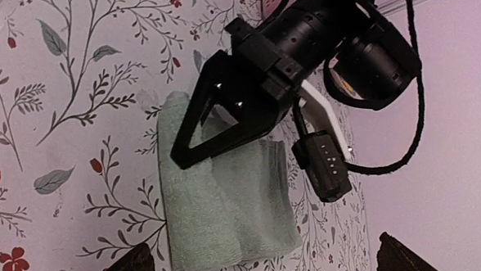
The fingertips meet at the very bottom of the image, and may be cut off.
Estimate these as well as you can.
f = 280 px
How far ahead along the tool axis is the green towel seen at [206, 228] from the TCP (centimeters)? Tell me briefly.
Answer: Roughly 7.5cm.
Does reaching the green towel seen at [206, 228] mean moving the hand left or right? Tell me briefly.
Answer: Should be left.
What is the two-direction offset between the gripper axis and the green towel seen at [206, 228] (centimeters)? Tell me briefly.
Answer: You'd move 4.2cm left and 6.9cm down.
